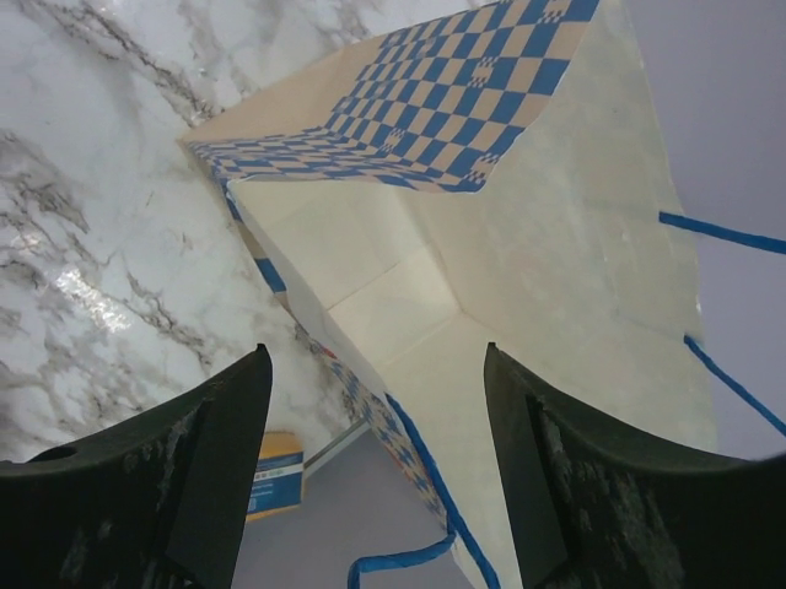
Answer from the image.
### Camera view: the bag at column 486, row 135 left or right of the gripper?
right

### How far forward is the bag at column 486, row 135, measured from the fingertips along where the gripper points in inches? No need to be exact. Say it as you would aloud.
three inches

